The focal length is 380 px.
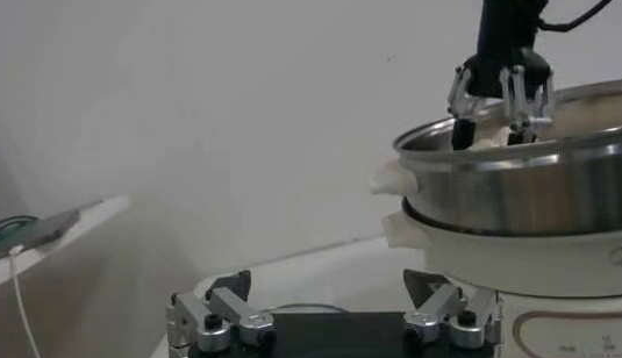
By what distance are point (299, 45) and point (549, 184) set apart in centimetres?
52.2

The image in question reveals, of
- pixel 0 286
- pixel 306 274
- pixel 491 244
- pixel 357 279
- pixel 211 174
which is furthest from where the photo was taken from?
pixel 0 286

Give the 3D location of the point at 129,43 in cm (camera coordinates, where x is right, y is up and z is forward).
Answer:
(-33.4, 24.9, 70.2)

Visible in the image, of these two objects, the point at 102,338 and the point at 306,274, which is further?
the point at 102,338

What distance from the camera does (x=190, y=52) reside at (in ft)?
2.302

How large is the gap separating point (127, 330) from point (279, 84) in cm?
62.4

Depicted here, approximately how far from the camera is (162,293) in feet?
2.633

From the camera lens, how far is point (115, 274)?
31.36 inches

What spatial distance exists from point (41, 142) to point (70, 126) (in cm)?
7.1

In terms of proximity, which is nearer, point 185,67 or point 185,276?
point 185,67

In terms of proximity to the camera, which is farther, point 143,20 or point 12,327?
point 12,327

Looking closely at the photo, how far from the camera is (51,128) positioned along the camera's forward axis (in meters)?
0.737

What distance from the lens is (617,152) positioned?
254mm

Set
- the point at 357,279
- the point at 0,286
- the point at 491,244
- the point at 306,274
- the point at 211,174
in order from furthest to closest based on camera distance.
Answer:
the point at 0,286
the point at 211,174
the point at 306,274
the point at 357,279
the point at 491,244

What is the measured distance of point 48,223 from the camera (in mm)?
527

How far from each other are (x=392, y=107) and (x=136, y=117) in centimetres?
48.5

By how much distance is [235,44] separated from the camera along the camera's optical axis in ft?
2.284

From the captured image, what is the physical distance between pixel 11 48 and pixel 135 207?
37.1 centimetres

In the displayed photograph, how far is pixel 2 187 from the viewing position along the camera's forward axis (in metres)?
0.763

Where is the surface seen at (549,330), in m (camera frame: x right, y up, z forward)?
(0.194, -0.123, 0.306)

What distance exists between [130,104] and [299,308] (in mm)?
493

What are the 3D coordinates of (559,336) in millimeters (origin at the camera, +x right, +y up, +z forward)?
(200, -126, 303)

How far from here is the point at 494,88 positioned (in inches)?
14.42
